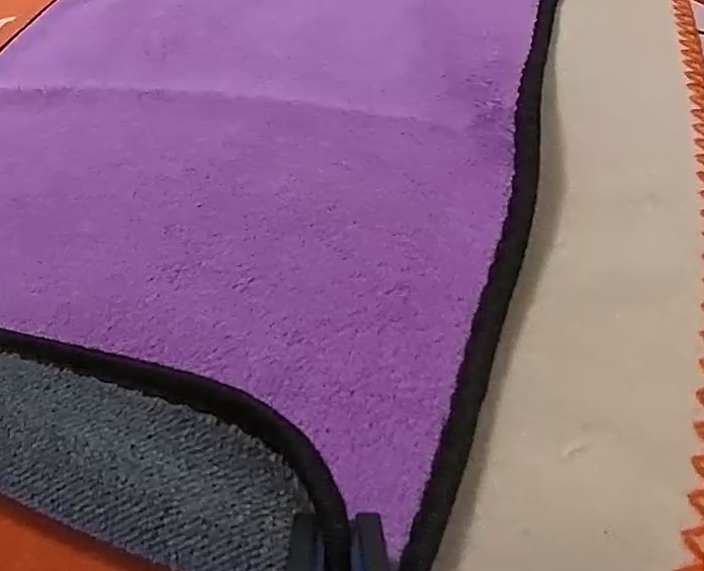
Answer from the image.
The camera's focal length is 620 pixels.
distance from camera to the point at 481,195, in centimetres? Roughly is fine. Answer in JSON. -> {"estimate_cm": 19}
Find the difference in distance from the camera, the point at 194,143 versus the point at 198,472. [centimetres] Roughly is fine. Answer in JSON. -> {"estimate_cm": 9}
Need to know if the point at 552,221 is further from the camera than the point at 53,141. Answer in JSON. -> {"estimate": false}
